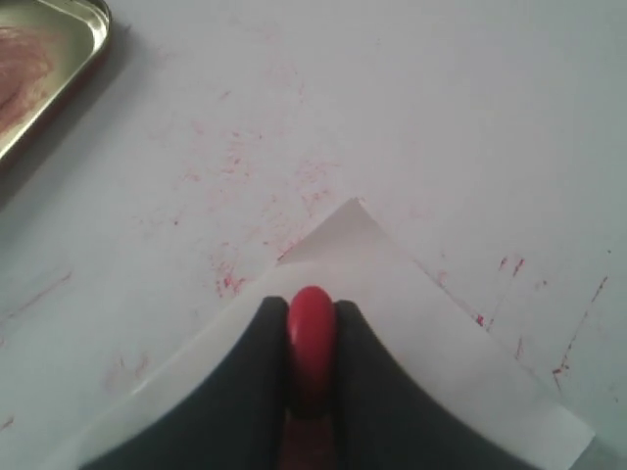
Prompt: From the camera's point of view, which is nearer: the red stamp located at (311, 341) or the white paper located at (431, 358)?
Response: red stamp

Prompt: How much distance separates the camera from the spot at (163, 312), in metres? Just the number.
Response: 0.16

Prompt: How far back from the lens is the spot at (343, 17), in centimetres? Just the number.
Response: 22

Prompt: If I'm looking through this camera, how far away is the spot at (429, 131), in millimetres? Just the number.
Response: 190

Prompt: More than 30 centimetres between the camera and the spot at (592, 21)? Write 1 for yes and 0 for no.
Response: 0

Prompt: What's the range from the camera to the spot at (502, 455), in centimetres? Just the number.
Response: 6

